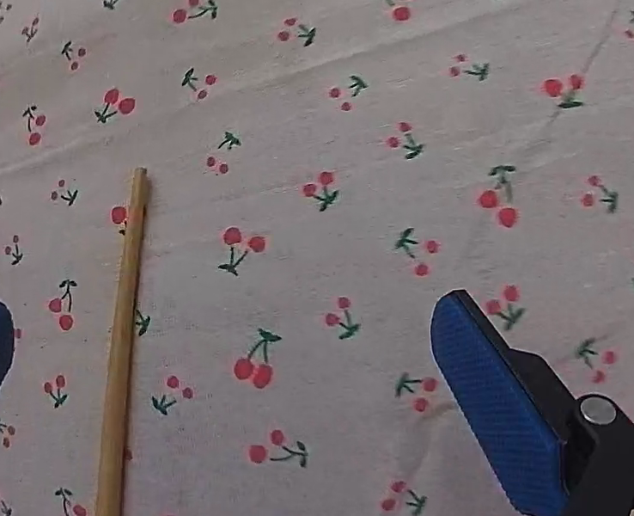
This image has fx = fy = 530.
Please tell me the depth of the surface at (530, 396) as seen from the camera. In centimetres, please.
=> About 8.4 centimeters
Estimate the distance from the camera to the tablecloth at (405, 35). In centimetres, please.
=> About 16.4 centimeters
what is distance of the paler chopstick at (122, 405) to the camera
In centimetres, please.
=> About 16.4 centimeters
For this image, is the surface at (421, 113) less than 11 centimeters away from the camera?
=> No
